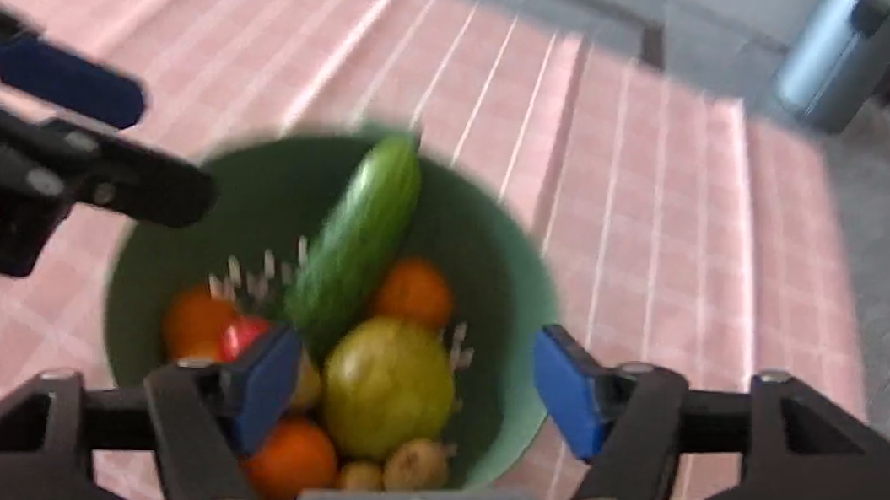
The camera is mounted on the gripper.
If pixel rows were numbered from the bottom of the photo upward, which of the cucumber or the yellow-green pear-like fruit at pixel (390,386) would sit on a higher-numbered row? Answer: the cucumber
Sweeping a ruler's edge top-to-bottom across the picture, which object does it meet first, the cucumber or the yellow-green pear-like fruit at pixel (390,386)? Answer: the cucumber
